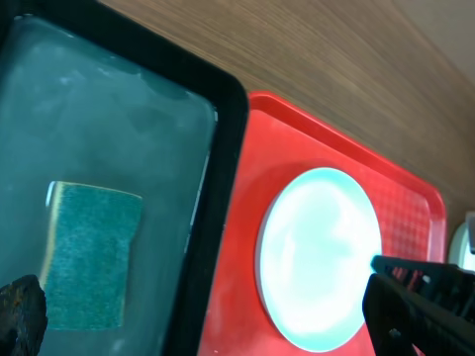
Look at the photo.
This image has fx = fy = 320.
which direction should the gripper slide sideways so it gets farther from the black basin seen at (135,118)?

Right.

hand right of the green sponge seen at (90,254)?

Yes.

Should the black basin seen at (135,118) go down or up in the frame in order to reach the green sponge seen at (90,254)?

Down.

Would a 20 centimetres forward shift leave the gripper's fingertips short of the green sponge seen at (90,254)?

No.

